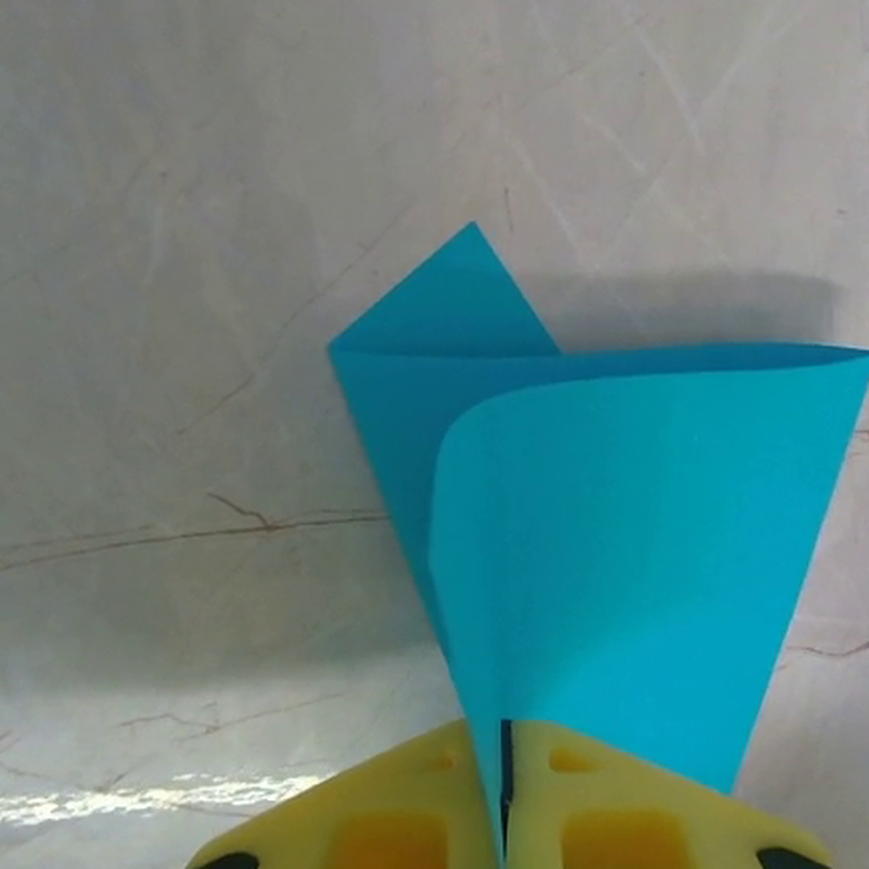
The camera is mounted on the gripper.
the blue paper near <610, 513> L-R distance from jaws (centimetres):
right by 1.5
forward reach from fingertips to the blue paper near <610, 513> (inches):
1.0
